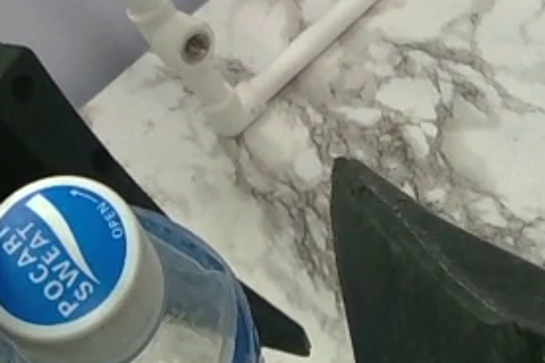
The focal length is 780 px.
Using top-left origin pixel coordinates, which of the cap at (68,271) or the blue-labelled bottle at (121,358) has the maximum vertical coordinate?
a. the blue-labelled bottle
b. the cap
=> a
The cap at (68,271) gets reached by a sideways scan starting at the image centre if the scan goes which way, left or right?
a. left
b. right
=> a
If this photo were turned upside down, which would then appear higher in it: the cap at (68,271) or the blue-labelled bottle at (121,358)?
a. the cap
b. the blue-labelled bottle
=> b
